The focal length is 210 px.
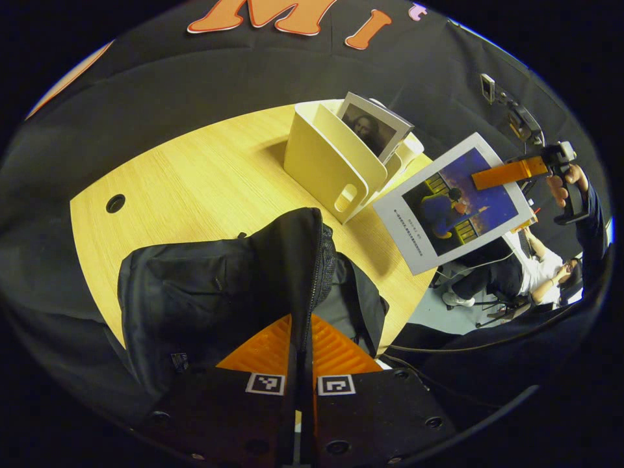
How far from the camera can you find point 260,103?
1.610 ft

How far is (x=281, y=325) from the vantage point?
0.386ft

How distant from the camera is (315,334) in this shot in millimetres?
110

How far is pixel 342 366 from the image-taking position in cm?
8.0

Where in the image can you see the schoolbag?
(223, 286)

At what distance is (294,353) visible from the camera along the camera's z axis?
0.088m

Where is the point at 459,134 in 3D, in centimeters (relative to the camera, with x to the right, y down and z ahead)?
(100.3, -75.6, 97.5)

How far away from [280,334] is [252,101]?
632mm

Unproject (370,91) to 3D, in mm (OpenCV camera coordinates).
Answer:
(293, -778, 752)

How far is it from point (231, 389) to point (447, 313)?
1.860 metres

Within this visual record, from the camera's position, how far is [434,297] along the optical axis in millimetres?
1370

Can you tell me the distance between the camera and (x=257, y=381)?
2.33 inches

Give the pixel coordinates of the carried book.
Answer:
[452,211]

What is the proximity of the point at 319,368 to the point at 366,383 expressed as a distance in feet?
0.086

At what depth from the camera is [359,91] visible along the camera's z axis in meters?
0.713
